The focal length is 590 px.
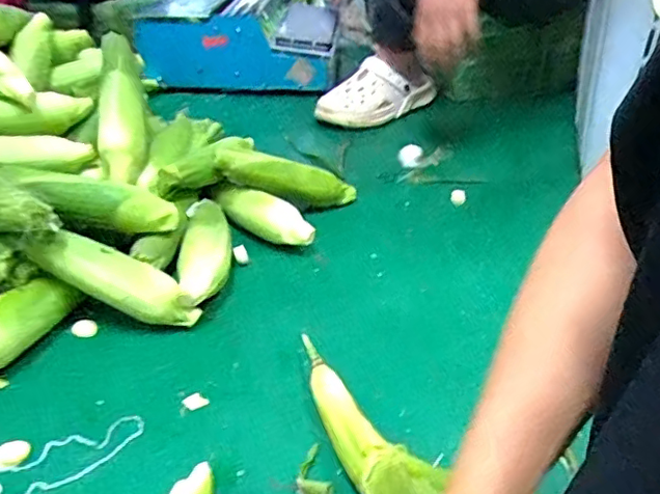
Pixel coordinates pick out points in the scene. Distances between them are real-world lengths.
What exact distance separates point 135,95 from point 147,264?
26.9cm

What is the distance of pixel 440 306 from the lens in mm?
727

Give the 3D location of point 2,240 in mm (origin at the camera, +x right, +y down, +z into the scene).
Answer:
(-347, -7, 627)

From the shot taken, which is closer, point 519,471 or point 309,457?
point 519,471

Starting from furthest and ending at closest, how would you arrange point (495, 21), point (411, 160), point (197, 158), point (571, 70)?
point (571, 70)
point (495, 21)
point (411, 160)
point (197, 158)

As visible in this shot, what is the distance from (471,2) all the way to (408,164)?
27.8 centimetres

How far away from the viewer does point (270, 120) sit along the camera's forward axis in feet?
4.11

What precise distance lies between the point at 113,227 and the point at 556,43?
1.04 meters

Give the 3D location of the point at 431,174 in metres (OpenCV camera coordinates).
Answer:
(0.173, -0.123, 1.010)

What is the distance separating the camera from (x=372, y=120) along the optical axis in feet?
3.92

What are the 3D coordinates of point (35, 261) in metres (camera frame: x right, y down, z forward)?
(-0.314, 0.015, 0.632)

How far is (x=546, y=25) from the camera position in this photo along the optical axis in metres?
1.27

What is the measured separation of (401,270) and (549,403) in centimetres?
47.3

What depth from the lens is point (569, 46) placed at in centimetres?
131.0

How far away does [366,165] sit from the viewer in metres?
1.01

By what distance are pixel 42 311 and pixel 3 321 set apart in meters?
0.04

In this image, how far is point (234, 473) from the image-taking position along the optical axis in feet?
1.68

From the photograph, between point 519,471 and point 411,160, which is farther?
point 411,160

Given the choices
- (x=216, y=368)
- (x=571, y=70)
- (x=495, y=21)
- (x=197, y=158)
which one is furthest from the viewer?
(x=571, y=70)

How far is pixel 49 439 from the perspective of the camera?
531 millimetres

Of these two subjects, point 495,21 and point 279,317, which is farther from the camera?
point 495,21

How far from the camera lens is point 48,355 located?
619 mm

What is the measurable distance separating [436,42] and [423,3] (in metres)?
0.07
